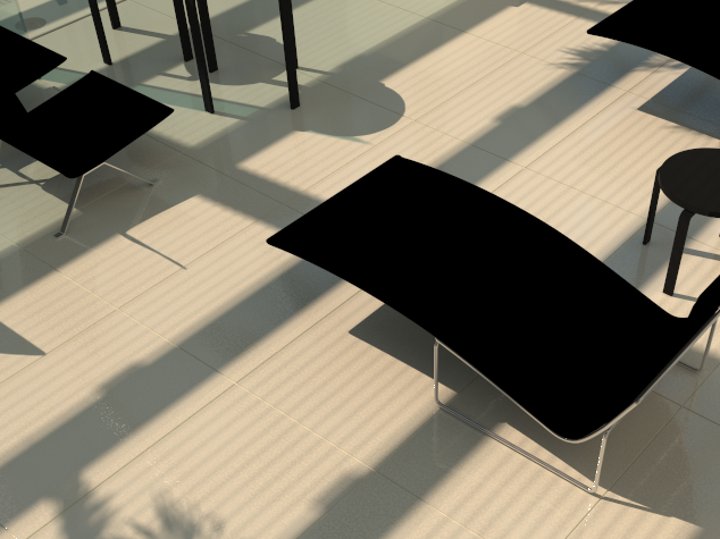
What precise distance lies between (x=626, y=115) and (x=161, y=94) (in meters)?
2.90

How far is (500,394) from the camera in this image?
14.3ft

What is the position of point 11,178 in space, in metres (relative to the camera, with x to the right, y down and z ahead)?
(-1.94, -0.48, 5.89)

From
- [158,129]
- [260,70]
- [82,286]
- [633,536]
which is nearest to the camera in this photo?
[633,536]

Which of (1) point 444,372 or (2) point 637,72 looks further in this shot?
(2) point 637,72

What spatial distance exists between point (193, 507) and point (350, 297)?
56.3 inches

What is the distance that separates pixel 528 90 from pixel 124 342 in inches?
124

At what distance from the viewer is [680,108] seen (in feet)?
20.5

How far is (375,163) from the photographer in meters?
5.88

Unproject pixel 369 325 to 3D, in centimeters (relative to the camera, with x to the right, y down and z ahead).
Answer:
(5, 27, 477)

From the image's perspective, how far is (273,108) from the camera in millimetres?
6409

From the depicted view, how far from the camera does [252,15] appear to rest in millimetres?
7439

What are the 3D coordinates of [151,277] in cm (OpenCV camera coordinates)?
(-104, 5, 513)

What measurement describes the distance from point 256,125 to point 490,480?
3079mm

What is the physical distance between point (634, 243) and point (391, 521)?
2206 mm

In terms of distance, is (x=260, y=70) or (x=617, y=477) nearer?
(x=617, y=477)

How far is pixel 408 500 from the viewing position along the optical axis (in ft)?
12.8

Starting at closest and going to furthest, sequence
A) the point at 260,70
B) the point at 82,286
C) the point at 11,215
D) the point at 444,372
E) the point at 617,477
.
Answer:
the point at 617,477 < the point at 444,372 < the point at 82,286 < the point at 11,215 < the point at 260,70

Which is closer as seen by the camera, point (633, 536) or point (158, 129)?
point (633, 536)

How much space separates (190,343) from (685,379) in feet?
7.54

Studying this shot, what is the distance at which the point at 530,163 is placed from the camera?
5.83 meters

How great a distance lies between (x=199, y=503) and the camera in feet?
13.0

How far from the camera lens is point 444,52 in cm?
692
